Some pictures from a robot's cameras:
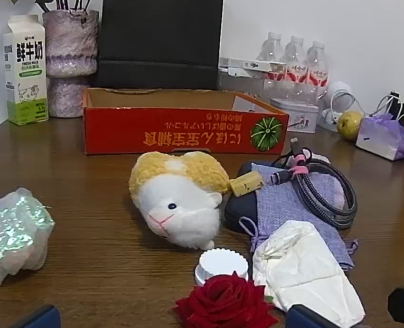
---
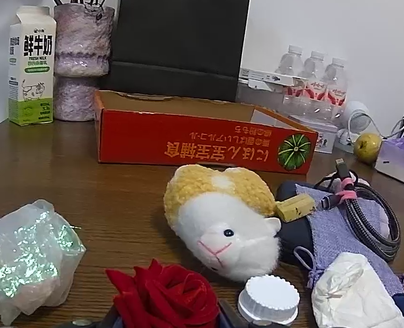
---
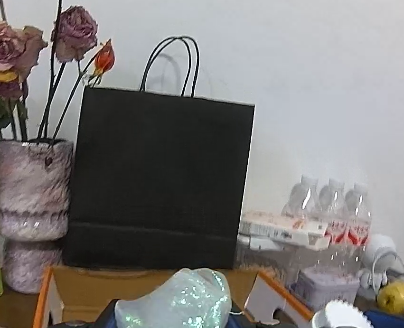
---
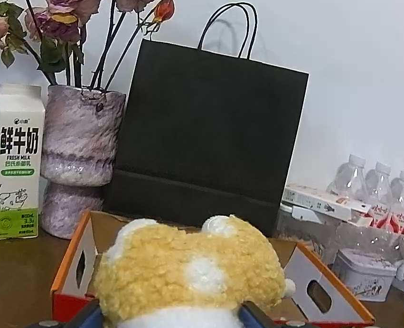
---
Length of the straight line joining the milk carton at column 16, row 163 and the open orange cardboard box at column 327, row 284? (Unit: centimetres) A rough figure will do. about 47cm
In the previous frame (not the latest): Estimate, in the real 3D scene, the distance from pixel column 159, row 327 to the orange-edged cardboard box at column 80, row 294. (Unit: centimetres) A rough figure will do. about 41cm
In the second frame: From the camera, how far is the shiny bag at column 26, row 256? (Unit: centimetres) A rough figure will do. about 16cm
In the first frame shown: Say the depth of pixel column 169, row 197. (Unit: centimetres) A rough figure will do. about 29cm
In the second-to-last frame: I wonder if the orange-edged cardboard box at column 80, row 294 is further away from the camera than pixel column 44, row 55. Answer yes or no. no
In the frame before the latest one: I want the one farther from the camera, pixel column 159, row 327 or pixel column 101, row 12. pixel column 101, row 12
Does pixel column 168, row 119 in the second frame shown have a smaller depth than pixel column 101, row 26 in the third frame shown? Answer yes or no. yes
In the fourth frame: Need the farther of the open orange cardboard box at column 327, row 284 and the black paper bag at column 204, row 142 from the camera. the black paper bag
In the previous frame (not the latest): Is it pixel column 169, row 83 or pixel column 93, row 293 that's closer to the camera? pixel column 93, row 293
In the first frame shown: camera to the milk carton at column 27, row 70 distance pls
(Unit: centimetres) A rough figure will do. about 65cm
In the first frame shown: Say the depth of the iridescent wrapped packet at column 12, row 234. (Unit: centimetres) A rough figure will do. about 21cm
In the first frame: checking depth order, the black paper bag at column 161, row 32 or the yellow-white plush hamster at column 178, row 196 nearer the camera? the yellow-white plush hamster
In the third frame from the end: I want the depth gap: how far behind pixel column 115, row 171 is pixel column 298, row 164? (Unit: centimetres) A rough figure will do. about 11cm
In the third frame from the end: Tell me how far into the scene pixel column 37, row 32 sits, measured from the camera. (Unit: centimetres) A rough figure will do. about 58cm
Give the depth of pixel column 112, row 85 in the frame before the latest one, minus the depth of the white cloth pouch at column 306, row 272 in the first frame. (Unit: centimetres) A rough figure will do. 34cm
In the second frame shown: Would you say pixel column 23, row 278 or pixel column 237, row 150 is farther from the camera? pixel column 237, row 150
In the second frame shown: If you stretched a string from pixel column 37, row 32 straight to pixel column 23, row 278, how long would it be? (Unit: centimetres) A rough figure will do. about 57cm
